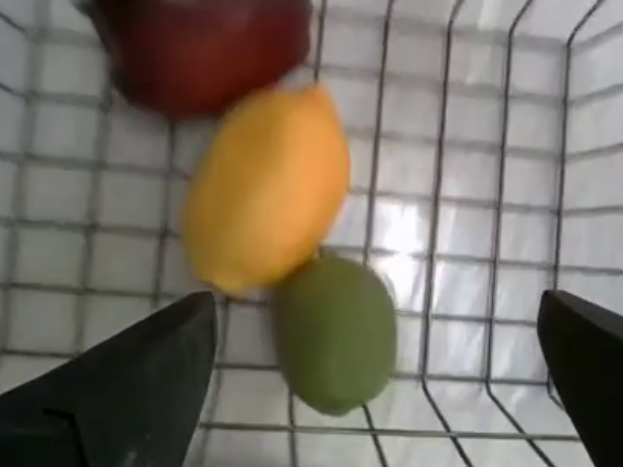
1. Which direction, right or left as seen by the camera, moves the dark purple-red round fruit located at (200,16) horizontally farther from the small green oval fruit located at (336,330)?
left
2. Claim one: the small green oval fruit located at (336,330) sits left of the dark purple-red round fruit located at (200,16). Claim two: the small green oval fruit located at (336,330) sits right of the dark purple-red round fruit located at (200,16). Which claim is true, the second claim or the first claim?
the second claim
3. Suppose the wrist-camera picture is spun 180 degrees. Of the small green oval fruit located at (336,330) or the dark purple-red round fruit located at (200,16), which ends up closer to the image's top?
the small green oval fruit
